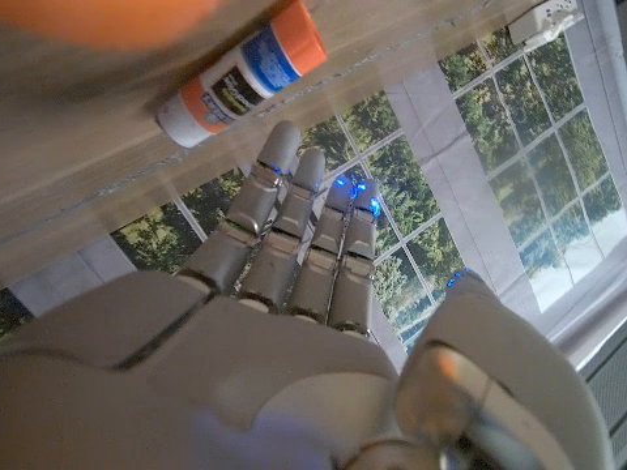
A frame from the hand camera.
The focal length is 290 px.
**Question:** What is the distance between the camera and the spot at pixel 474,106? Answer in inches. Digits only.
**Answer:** 25.1

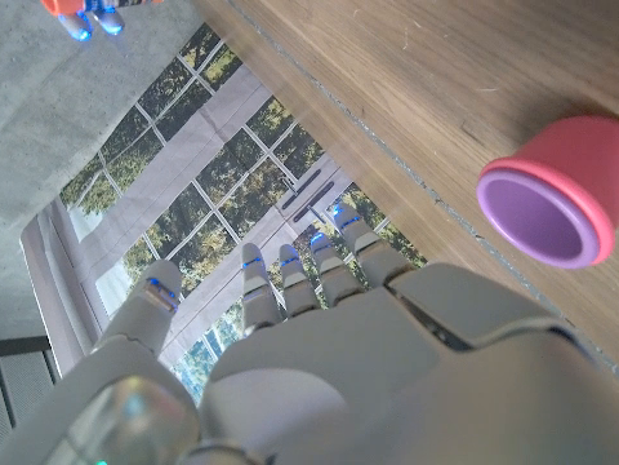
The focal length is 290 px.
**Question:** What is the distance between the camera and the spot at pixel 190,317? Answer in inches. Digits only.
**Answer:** 27.0

